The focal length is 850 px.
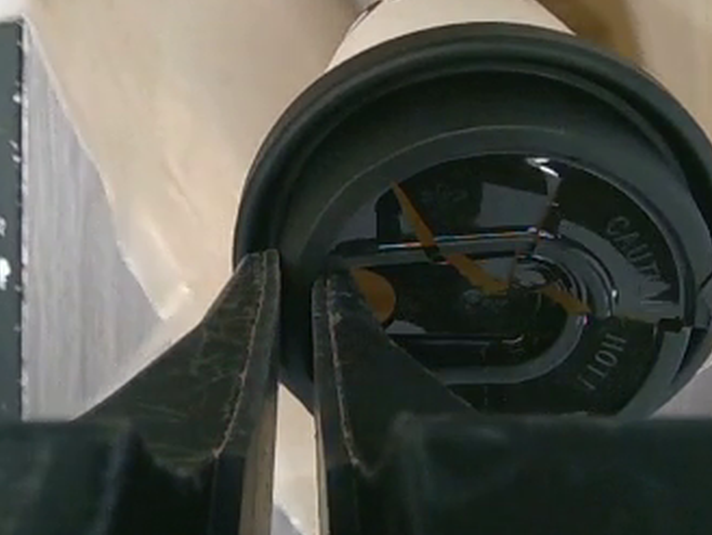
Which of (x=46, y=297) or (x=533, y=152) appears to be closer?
(x=533, y=152)

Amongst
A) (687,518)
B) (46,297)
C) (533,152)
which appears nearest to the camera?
(687,518)

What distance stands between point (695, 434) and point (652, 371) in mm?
119

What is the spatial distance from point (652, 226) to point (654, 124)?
0.057 feet

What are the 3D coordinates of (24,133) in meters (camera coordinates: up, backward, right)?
(0.067, -0.414, -0.167)

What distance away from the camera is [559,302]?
0.144 metres

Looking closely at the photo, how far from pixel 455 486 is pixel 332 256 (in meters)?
0.103

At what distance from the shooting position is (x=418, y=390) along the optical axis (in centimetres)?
8.9

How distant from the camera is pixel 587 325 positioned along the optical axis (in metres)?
0.146

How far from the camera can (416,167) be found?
133mm

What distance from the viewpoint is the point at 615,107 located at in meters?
0.139

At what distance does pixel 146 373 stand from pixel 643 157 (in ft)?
0.277

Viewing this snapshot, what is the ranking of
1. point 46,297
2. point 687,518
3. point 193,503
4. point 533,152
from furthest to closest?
point 46,297, point 533,152, point 193,503, point 687,518

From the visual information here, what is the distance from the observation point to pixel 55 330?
45.1cm

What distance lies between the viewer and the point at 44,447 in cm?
3.6

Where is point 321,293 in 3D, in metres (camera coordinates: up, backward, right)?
(-0.004, -0.127, -0.005)

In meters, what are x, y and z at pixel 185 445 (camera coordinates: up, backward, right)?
(-0.014, -0.070, -0.014)

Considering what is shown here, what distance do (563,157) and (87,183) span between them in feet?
1.119

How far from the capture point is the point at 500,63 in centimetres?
13.8

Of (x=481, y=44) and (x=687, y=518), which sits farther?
(x=481, y=44)

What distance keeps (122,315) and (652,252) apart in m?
0.360

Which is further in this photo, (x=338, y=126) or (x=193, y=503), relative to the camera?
(x=338, y=126)

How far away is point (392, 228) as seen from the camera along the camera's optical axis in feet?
0.459
